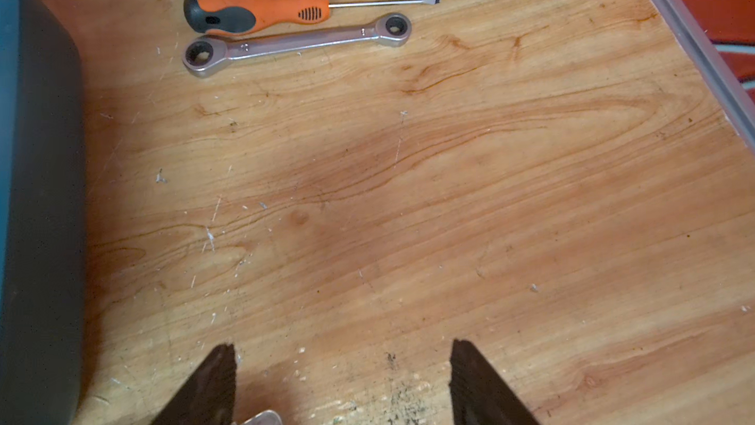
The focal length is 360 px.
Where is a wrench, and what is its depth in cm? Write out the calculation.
Location: (295, 43)
Opposite edges: (182, 60), (411, 24)
Span in the image = √((411 - 182)² + (60 - 24)²) = 232 px
True span ≈ 14.0 cm
Depth = focal length · true span / span in the image = 360 · 14.0 / 232 = 21.7 cm
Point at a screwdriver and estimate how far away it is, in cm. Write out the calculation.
Location: (256, 11)
Opposite edges: (184, 13), (437, 3)
Span in the image = √((437 - 184)² + (13 - 3)²) = 253 px
True span ≈ 15.7 cm
Depth = focal length · true span / span in the image = 360 · 15.7 / 253 = 22.3 cm
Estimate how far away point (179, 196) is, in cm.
19.6
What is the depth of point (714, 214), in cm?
19.9
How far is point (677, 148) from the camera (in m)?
0.21
